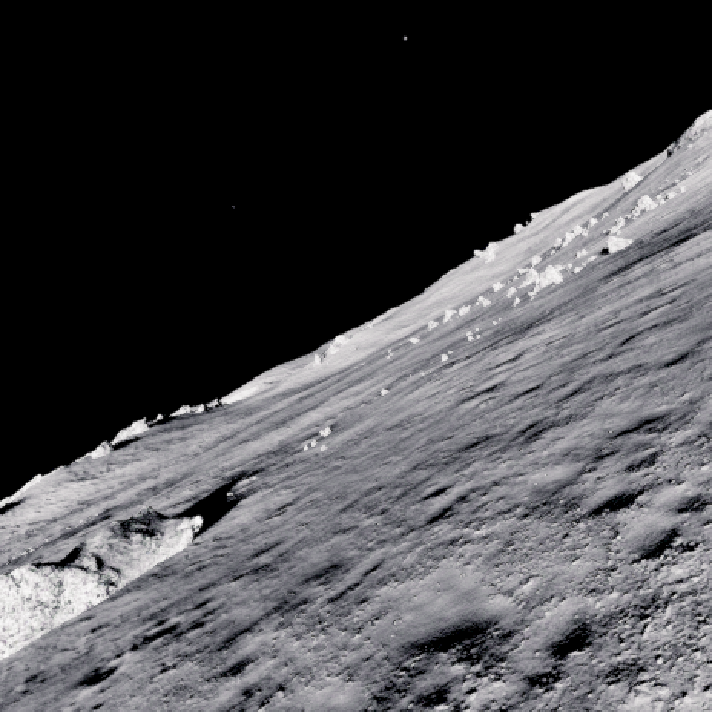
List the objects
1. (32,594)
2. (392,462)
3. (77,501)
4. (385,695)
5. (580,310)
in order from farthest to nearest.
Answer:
1. (77,501)
2. (580,310)
3. (32,594)
4. (392,462)
5. (385,695)

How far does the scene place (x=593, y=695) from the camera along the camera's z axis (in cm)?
383

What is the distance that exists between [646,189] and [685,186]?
1492 centimetres

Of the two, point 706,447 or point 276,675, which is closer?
point 706,447

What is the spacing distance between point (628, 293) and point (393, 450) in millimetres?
10577

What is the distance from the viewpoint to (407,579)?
7.14 m

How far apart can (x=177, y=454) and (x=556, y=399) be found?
217ft

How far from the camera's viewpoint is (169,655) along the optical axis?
9.77m

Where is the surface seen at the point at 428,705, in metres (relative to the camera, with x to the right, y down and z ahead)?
(0.70, 3.19, 4.78)

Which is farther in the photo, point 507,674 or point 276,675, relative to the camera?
point 276,675

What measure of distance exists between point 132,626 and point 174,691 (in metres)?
5.40

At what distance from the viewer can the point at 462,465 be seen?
10119mm

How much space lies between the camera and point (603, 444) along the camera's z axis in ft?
24.1

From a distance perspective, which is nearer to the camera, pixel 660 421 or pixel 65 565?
pixel 660 421

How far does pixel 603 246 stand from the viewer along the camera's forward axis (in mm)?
42386

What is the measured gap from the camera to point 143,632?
11925 mm

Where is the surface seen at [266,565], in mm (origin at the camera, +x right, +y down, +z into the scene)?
(-1906, 4587, 11625)

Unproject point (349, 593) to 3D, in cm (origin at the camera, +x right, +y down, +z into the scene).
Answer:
(-5, 355, 783)

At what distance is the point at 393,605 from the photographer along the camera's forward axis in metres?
6.72

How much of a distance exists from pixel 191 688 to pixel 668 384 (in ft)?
29.1

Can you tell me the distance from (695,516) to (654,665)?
1.76 m

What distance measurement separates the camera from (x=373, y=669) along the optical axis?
5.75 meters

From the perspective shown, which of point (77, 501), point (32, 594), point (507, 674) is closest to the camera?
point (507, 674)
